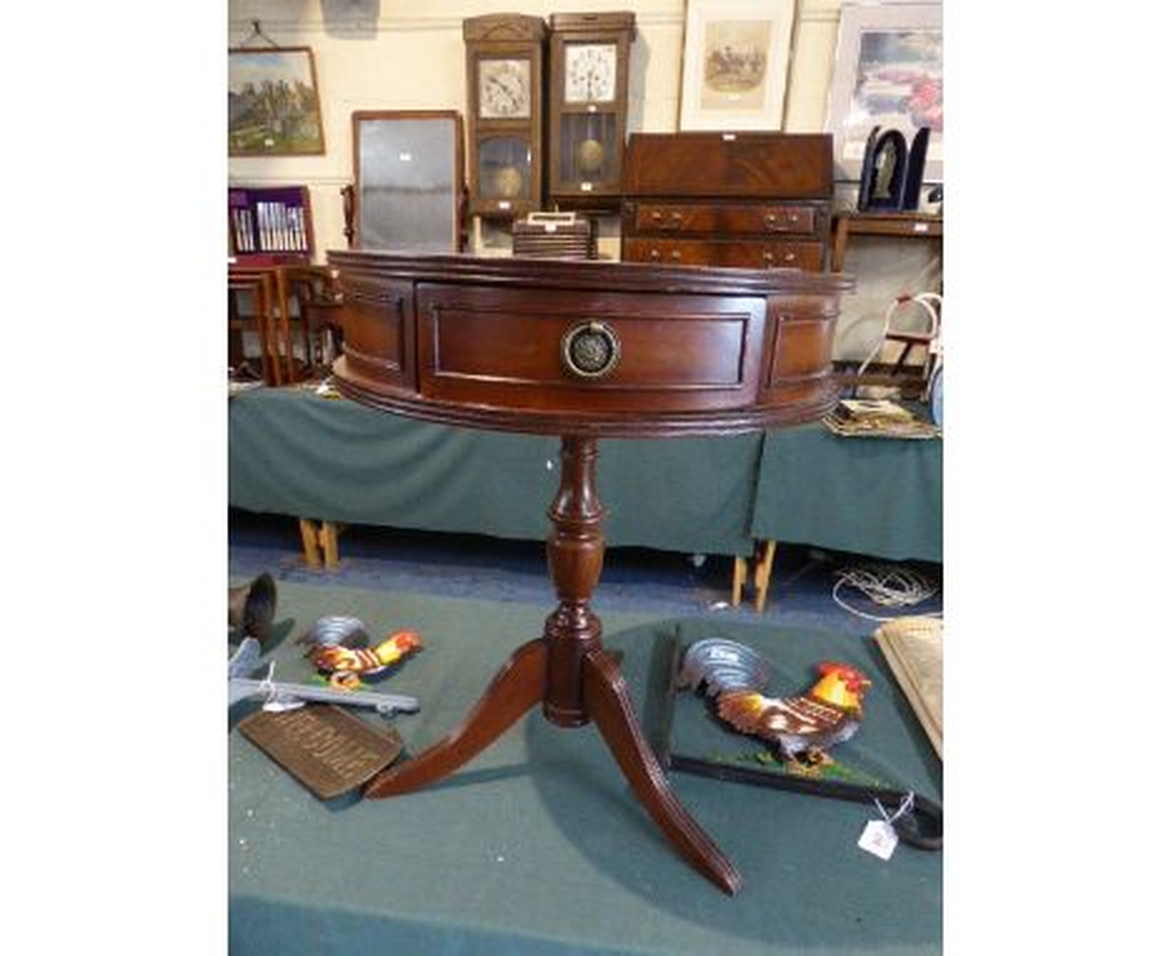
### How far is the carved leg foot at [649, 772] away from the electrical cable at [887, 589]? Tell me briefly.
Around 130 cm.

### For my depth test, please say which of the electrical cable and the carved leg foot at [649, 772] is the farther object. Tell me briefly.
The electrical cable, by depth.

